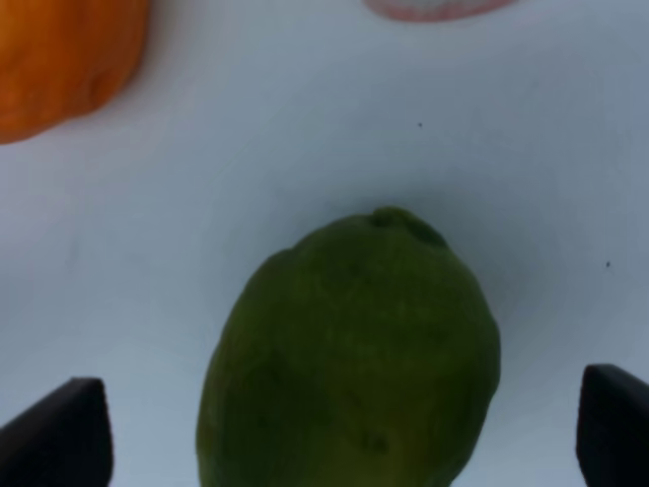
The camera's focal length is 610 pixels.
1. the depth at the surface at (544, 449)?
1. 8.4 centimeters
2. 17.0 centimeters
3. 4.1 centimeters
2
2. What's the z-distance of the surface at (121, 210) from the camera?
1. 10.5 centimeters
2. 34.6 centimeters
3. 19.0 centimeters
3
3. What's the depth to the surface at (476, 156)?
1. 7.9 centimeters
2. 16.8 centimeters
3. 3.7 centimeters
2
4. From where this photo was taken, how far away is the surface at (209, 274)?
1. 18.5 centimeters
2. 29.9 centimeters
1
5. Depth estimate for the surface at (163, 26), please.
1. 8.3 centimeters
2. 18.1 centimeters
2
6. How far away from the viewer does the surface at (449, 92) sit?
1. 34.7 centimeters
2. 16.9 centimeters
2
